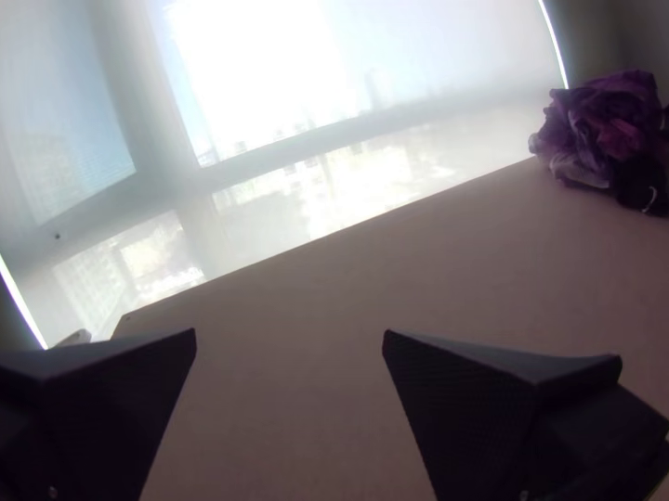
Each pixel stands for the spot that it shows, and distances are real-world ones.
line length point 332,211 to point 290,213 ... 0.10 meters
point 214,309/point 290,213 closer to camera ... point 214,309
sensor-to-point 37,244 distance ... 0.53 meters
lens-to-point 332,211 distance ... 0.74 meters
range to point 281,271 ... 0.49 meters
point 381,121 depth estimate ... 0.72 meters
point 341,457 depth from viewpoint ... 0.18 meters
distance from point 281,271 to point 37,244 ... 0.64 meters
